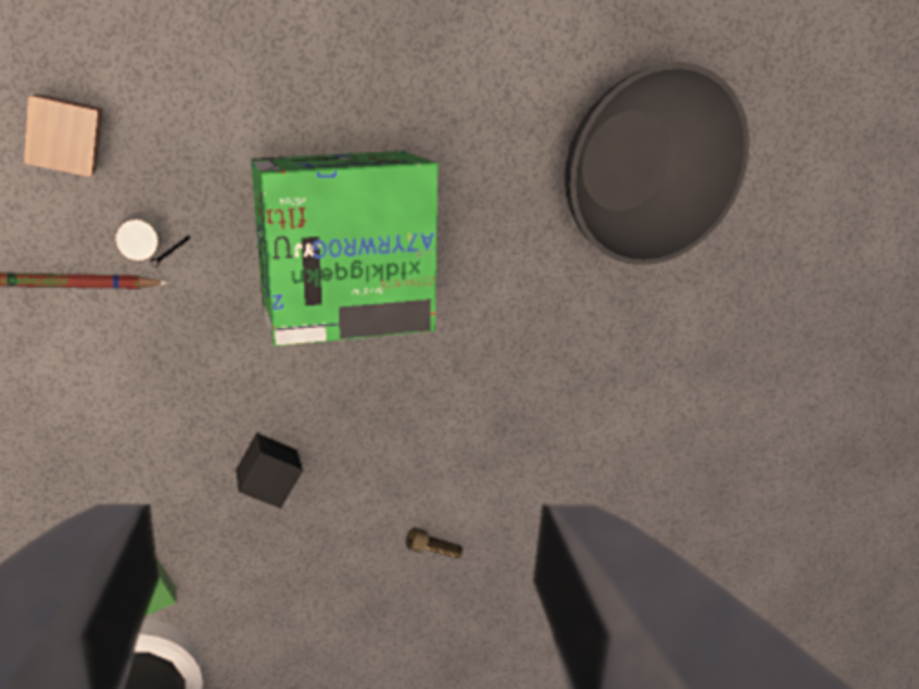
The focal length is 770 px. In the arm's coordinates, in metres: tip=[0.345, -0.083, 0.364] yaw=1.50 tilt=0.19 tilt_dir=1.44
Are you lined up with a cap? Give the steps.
Cap: pixel (138, 235)
Going straight down, the gripper lands at: (232, 216)
Error right in the picture ≈ -0.049 m
Error up in the picture ≈ -0.003 m
Picture right, in the arm's axes = (cos(yaw), sin(yaw)) = (cos(1.50), sin(1.50)) = (0.071, 0.997)
Picture up, in the arm's axes = (-sin(yaw), cos(yaw)) = (-0.997, 0.071)
Move = error right × picture right + error up × picture up = -0.049 × (0.071, 0.997) + (-0.003) × (-0.997, 0.071) = (0.000, -0.049) m
New position = tip + move = (0.345, -0.083) + (0.000, -0.049) = (0.345, -0.132) m
Length of the move = √(0.000² + (-0.049)²) = 0.049 m
Lined up (within 0.02 m)? 0.049 ≥ 0.02, so no
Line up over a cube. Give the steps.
Cube: pixel (63, 134)
Going straight down, the gripper lands at: (232, 216)
Error right in the picture ≈ -0.077 m
Error up in the picture ≈ 0.045 m
Picture right, in the arm's axes = (cos(yaw), sin(yaw)) = (cos(1.50), sin(1.50)) = (0.071, 0.997)
Picture up, in the arm's axes = (-sin(yaw), cos(yaw)) = (-0.997, 0.071)
Move = error right × picture right + error up × picture up = -0.077 × (0.071, 0.997) + 0.045 × (-0.997, 0.071) = (-0.050, -0.074) m
New position = tip + move = (0.345, -0.083) + (-0.050, -0.074) = (0.295, -0.157) m
Length of the move = √((-0.050)² + (-0.074)²) = 0.089 m
Lined up before the move (within 0.02 m)? 0.089 ≥ 0.02, so no
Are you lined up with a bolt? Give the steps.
Bolt: pixel (169, 251)
Going straight down, the gripper lands at: (232, 216)
Error right in the picture ≈ -0.035 m
Error up in the picture ≈ -0.018 m
Picture right, in the arm's axes = (cos(yaw), sin(yaw)) = (cos(1.50), sin(1.50)) = (0.071, 0.997)
Picture up, in the arm's axes = (-sin(yaw), cos(yaw)) = (-0.997, 0.071)
Move = error right × picture right + error up × picture up = -0.035 × (0.071, 0.997) + (-0.018) × (-0.997, 0.071) = (0.015, -0.036) m
New position = tip + move = (0.345, -0.083) + (0.015, -0.036) = (0.360, -0.119) m
Length of the move = √(0.015² + (-0.036)²) = 0.039 m
Lined up (within 0.02 m)? 0.039 ≥ 0.02, so no
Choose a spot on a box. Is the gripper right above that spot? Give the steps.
Box: pixel (346, 244)
Going straight down, the gripper lands at: (232, 216)
Error right in the picture ≈ 0.050 m
Error up in the picture ≈ -0.003 m
Picture right, in the arm's axes = (cos(yaw), sin(yaw)) = (cos(1.50), sin(1.50)) = (0.071, 0.997)
Picture up, in the arm's axes = (-sin(yaw), cos(yaw)) = (-0.997, 0.071)
Move = error right × picture right + error up × picture up = 0.050 × (0.071, 0.997) + (-0.003) × (-0.997, 0.071) = (0.007, 0.050) m
New position = tip + move = (0.345, -0.083) + (0.007, 0.050) = (0.352, -0.033) m
Length of the move = √(0.007² + 0.050²) = 0.050 m
Lined up (within 0.02 m)? 0.050 ≥ 0.02, so no
